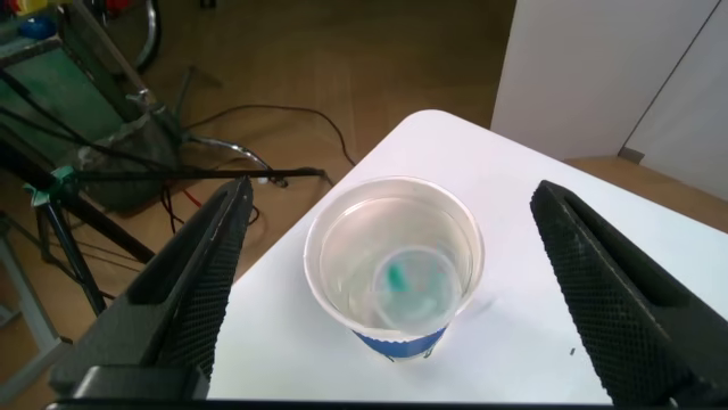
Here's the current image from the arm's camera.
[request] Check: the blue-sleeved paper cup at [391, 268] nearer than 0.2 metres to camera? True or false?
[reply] true
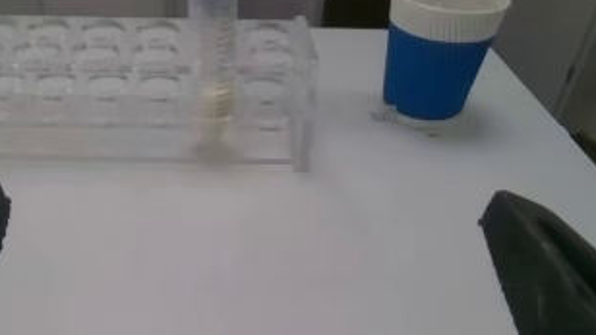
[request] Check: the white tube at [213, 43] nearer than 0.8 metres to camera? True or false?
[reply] true
